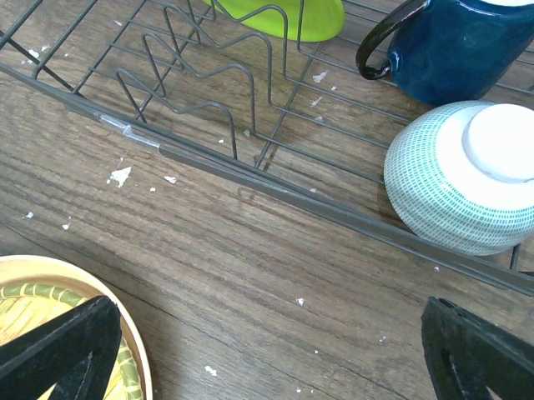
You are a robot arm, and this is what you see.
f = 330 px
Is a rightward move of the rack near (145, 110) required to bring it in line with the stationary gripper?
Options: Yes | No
Yes

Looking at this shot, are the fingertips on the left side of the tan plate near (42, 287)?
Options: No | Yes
No

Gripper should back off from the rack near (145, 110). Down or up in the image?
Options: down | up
down

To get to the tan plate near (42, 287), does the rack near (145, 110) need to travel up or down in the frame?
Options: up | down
down

